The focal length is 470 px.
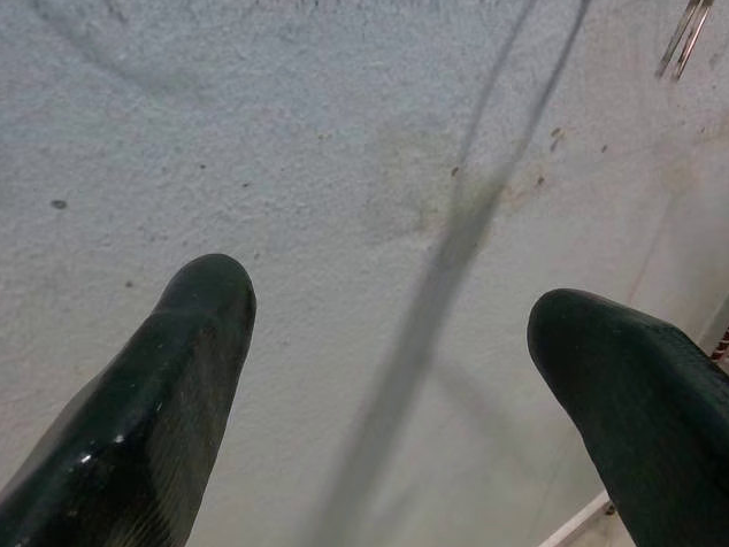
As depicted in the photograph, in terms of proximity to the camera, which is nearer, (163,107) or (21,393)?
(163,107)

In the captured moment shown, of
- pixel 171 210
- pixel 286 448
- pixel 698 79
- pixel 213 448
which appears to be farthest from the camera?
pixel 698 79

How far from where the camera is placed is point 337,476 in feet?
0.925

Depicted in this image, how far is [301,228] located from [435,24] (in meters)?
0.087

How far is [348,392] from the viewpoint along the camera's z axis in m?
0.247

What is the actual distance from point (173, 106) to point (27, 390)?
10.3 cm

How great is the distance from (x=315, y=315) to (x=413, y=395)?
11.0 centimetres

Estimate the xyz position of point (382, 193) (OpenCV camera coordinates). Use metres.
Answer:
(0.007, -0.033, 0.190)

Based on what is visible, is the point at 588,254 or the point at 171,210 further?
the point at 588,254

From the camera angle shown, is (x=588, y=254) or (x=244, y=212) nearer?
(x=244, y=212)

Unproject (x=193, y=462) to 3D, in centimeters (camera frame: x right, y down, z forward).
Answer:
(-2.6, 2.9, 7.1)

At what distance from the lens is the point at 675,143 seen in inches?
11.97

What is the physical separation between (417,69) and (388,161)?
0.035 m

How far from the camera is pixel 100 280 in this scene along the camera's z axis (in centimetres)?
14.5

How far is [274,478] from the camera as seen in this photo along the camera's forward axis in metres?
0.246

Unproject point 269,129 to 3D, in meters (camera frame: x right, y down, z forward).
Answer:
(-0.030, -0.046, 0.150)

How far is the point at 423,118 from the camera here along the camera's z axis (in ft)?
0.596

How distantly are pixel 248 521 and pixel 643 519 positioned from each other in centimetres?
23.2

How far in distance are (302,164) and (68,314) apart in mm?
88

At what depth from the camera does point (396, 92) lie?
0.168 m

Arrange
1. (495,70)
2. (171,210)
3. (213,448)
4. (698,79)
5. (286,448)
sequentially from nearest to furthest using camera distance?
(213,448), (171,210), (495,70), (286,448), (698,79)

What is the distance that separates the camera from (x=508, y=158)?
8.73 inches

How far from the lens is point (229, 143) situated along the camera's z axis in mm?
145
